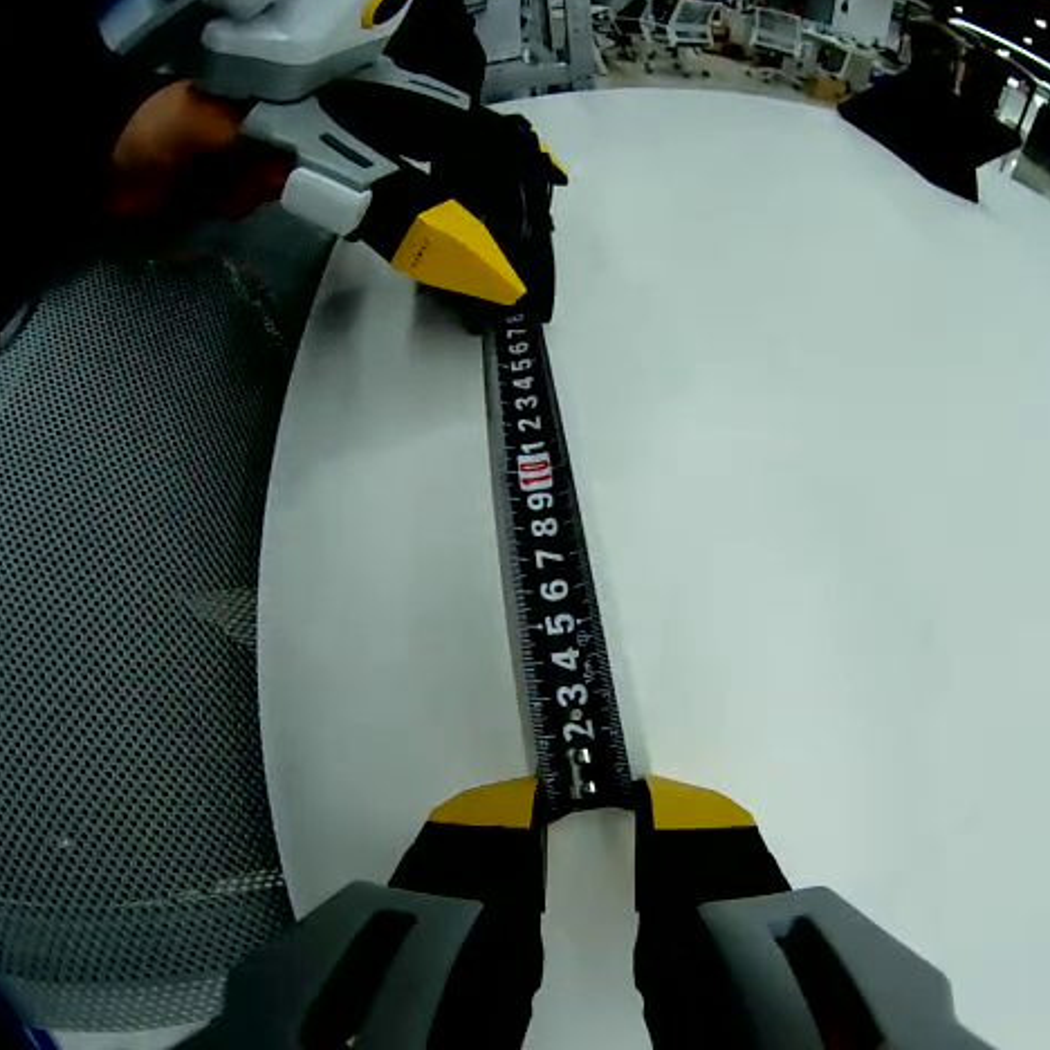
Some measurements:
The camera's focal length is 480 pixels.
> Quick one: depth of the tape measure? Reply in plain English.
Roughly 12.0 cm.
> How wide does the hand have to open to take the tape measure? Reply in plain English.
Around 2.3 cm across.
